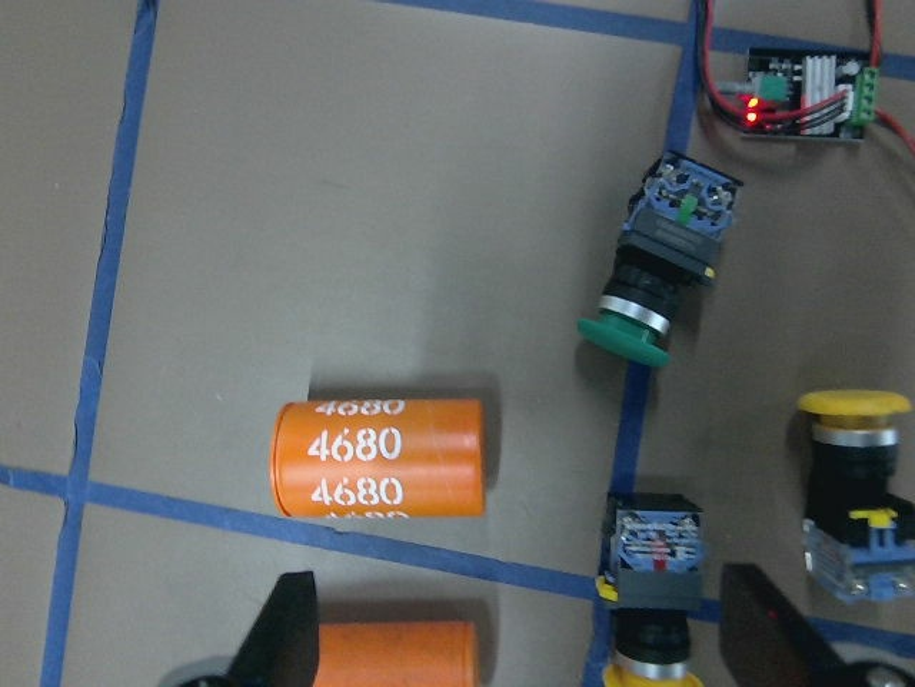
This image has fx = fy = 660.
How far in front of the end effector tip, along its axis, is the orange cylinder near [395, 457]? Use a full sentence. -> Only counting the approach direction, the orange cylinder near [395, 457] is forward of the fingertip plane by 90 millimeters.
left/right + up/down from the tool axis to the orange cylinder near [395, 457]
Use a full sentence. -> For the TCP to aim directly at the orange cylinder near [395, 457], the required in-plane correction is 38 millimeters to the left and 6 millimeters up.
